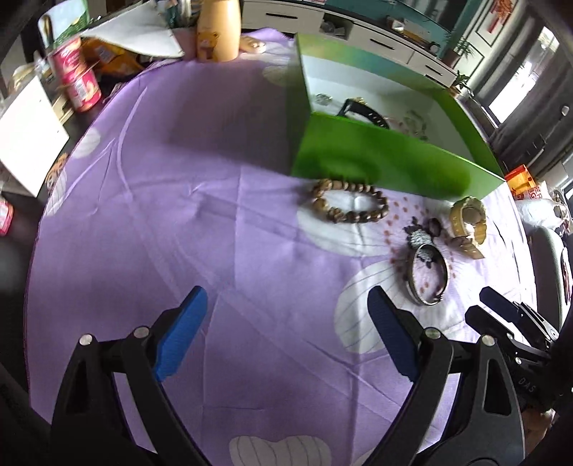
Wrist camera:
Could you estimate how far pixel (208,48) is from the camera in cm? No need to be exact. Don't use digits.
Twenty-four centimetres.
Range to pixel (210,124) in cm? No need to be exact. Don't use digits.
Twenty centimetres.
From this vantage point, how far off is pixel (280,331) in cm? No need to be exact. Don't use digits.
Fourteen centimetres.
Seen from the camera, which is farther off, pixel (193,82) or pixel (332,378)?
Pixel (193,82).
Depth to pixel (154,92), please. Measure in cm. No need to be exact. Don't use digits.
Twenty-two centimetres.
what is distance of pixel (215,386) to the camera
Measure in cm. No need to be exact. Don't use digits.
Eleven centimetres.
